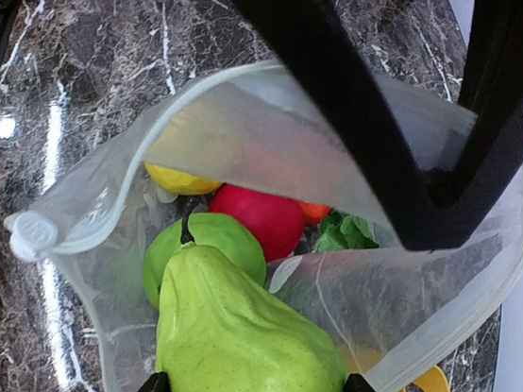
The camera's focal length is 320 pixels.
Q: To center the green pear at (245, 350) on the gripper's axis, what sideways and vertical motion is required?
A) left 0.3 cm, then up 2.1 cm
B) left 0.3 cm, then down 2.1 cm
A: A
